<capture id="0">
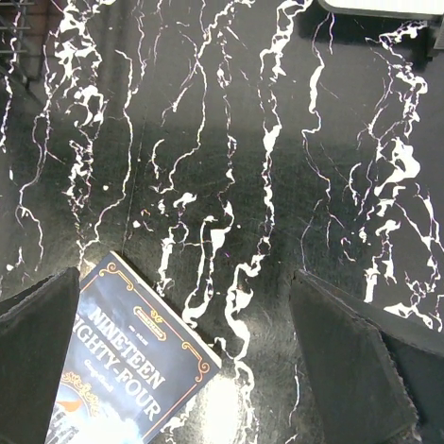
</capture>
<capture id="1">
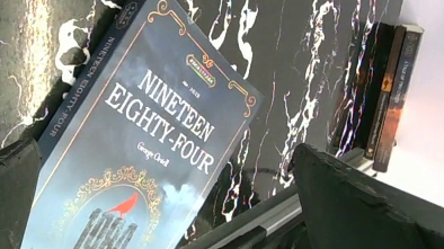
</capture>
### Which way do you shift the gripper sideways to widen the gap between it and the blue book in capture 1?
Right.

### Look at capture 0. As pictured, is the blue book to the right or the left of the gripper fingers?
Left.

